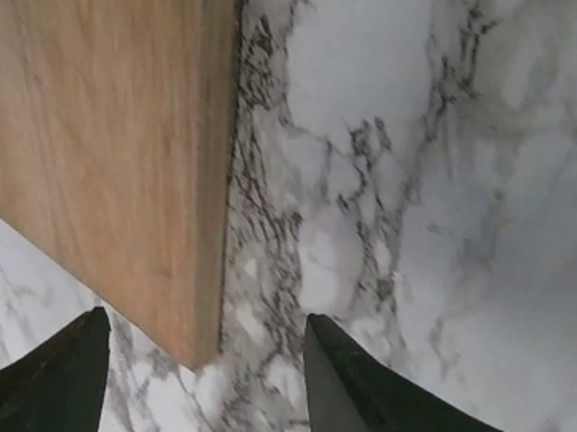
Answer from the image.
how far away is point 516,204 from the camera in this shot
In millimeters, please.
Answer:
Roughly 142 mm.
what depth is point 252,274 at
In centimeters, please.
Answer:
Roughly 21.1 cm.
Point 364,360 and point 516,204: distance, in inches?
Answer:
Roughly 2.2 in.
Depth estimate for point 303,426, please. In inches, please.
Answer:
Roughly 8.8 in.
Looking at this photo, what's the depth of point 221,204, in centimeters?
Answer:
Roughly 20.3 cm.
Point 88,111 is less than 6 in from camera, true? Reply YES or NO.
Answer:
NO.
